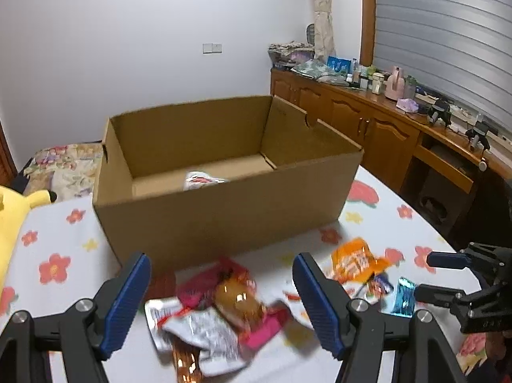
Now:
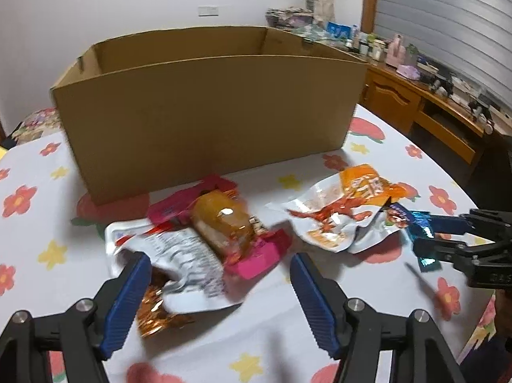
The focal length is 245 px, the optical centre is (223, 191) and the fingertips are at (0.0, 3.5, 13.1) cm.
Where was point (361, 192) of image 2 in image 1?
[348, 271]
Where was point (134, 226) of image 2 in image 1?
[167, 305]
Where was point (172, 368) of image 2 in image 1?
out of view
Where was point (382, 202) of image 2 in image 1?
[366, 277]
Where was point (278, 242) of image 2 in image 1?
[279, 317]
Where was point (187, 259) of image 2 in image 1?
[213, 337]
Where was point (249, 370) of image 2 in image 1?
out of view
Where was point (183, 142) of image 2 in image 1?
[204, 238]
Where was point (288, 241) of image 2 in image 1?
[287, 316]
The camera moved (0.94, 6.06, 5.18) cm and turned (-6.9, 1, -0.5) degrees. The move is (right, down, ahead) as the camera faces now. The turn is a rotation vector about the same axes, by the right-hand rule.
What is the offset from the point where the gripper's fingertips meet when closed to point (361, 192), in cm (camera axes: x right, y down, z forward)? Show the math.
Same point in image 1: (348, 271)
Lens distortion: too large to triangulate
Depth by eye: about 20.1 cm
Right of the camera: about 12.9 cm
Down from the camera: about 0.1 cm
From the fingertips = (right, down, depth) - fingertips = (12.9, 0.1, 20.1) - (0.0, 3.5, 13.1) = (12.9, -3.4, 7.0) cm
Between the fingers? no
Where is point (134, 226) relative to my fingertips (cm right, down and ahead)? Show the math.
Same point in image 1: (167, 305)
Lens distortion: too large to triangulate
Depth by eye: about 18.7 cm
Right of the camera: about -7.1 cm
Down from the camera: about 2.8 cm
From the fingertips = (right, down, depth) - fingertips = (-7.1, 2.8, 18.7) - (0.0, 3.5, 13.1) = (-7.1, -0.7, 5.6) cm
Between the fingers? no
